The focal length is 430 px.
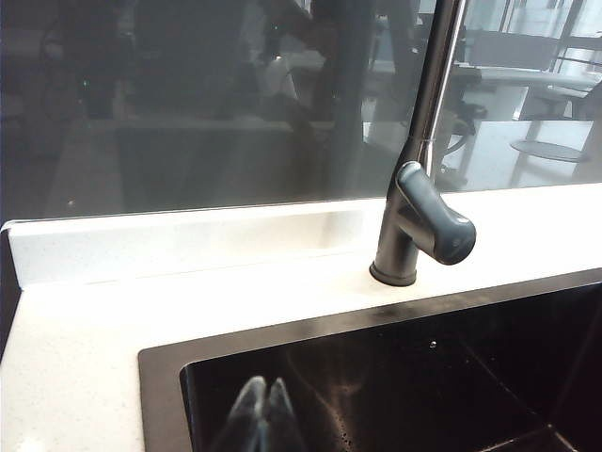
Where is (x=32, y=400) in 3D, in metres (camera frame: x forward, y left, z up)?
(0.261, 0.169, -0.106)

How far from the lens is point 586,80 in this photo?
1.757ft

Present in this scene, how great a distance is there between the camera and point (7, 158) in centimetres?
33.3

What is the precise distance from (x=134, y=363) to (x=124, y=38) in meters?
0.242

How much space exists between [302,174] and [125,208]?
0.171 meters

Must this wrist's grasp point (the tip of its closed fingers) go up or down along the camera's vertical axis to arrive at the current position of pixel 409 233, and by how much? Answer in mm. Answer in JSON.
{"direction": "up", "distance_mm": 33}

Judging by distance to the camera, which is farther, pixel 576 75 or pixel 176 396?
pixel 576 75

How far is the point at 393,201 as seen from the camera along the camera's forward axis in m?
0.392

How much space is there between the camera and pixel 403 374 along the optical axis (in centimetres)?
38.6

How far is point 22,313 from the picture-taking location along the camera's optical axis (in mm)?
334

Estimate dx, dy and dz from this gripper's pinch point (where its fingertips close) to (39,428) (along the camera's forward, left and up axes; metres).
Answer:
(0.149, 0.145, -0.078)

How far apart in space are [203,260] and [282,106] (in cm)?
16.6

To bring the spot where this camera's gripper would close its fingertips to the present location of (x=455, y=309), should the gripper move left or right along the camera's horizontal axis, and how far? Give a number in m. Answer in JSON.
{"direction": "right", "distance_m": 0.141}

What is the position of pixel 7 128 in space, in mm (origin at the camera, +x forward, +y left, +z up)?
(323, 228, 75)

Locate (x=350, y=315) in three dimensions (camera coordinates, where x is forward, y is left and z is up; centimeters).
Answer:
(35.9, -3.5, -7.5)

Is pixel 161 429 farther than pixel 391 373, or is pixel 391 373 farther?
pixel 391 373

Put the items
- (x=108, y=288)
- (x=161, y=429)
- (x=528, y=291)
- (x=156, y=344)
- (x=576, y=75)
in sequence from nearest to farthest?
1. (x=161, y=429)
2. (x=156, y=344)
3. (x=108, y=288)
4. (x=528, y=291)
5. (x=576, y=75)

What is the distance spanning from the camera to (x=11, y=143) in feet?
1.080

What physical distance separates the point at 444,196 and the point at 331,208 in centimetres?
15.8

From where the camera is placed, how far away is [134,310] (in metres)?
0.350

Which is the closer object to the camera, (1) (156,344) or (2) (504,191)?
(1) (156,344)

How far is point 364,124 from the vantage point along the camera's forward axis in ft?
1.448

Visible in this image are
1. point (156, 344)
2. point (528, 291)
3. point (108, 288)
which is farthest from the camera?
point (528, 291)

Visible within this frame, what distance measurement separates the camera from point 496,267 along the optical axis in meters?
0.478

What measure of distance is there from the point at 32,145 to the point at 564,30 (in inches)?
21.94

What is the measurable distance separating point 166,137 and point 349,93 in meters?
0.179

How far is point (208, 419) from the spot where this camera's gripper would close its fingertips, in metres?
0.249
